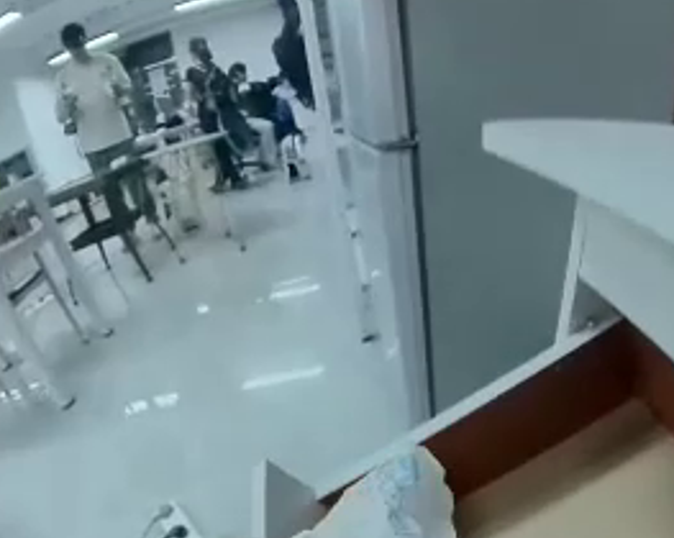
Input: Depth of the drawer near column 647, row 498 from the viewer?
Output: 0.188 m.
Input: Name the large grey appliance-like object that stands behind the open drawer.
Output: a refrigerator
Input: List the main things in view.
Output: open drawer, refrigerator, tables, chairs, people, white plastic-like packet, power strip
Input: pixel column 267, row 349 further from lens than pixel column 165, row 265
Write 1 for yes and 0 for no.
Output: 0
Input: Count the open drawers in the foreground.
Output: There is one open drawer in the foreground.
